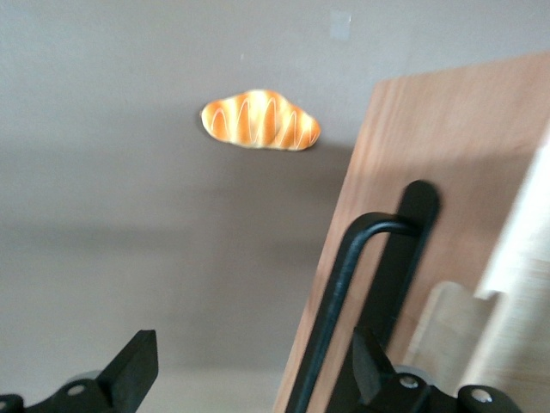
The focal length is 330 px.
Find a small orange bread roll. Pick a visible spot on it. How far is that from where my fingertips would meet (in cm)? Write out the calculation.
Where the fingertips would meet: pixel (252, 318), depth ≈ 16.3 cm
Small orange bread roll: pixel (254, 118), depth ≈ 35.2 cm
Forward = object depth - fingertip depth = 35.2 - 16.3 = 18.9 cm
Right of the fingertips ≈ -1.2 cm
Down from the fingertips ≈ -15.1 cm
Straight-line distance = sqrt(forward^2 + right^2 + down^2) = sqrt(18.9^2 + (-1.2)^2 + (-15.1)^2) = 24.2 cm
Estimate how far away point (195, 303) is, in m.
0.437
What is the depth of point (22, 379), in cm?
41.9
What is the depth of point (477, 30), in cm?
41.4
